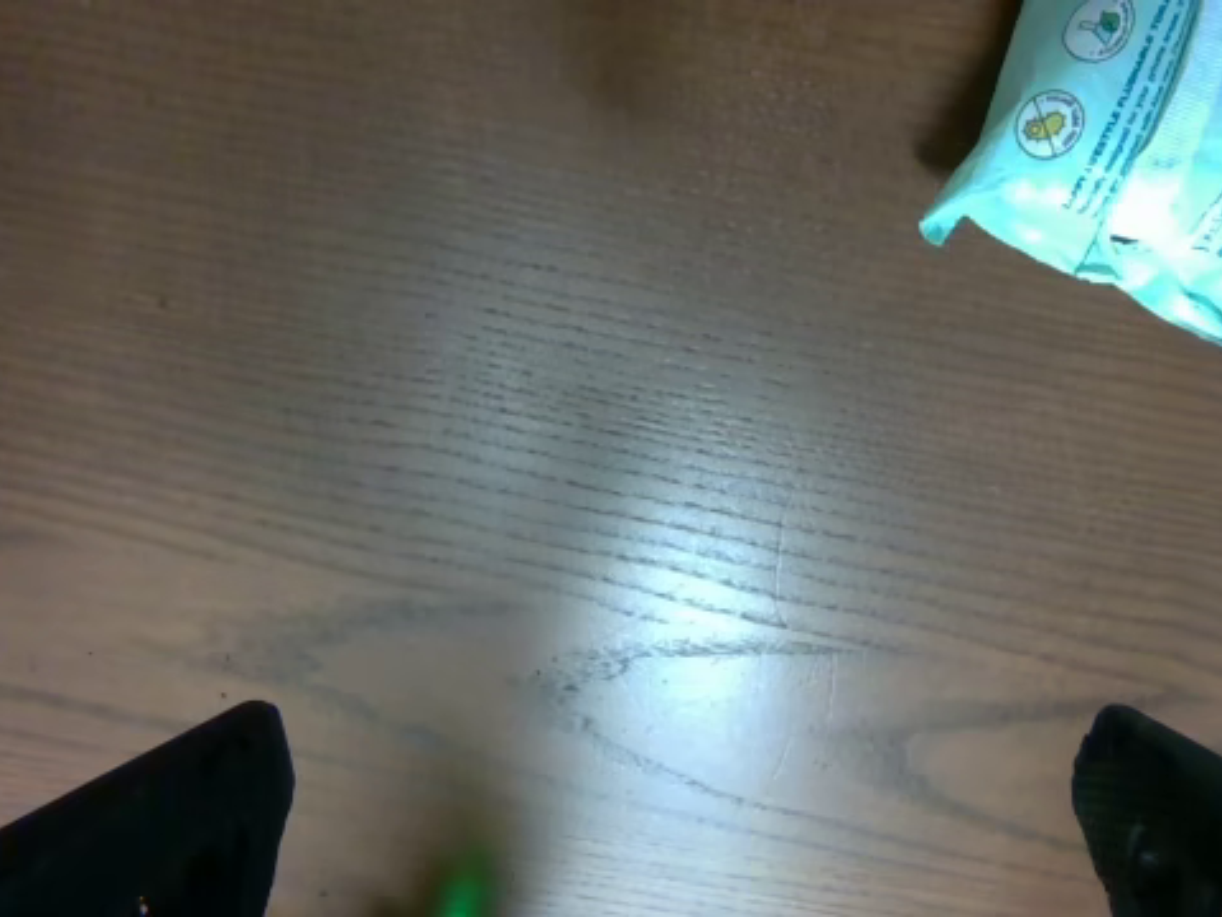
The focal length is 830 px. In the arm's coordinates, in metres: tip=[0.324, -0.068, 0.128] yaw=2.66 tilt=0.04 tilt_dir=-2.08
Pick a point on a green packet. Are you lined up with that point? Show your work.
Green packet: pixel (1174, 103)
Where the gripper would land: (671, 374)
Error right in the picture ≈ 0.099 m
Error up in the picture ≈ 0.070 m
Picture right, in the arm's axes = (cos(yaw), sin(yaw)) = (cos(2.66), sin(2.66)) = (-0.886, 0.463)
Picture up, in the arm's axes = (-sin(yaw), cos(yaw)) = (-0.463, -0.886)
Move = error right * picture right + error up * picture up = 0.099 * (-0.886, 0.463) + 0.070 * (-0.463, -0.886) = (-0.120, -0.016) m
Target = tip + move = (0.324, -0.068) + (-0.120, -0.016) = (0.204, -0.084) m
Distance to move = sqrt((-0.120)^2 + (-0.016)^2) = 0.121 m
Lined up (within 0.02 m)? 0.121 >= 0.02, so no
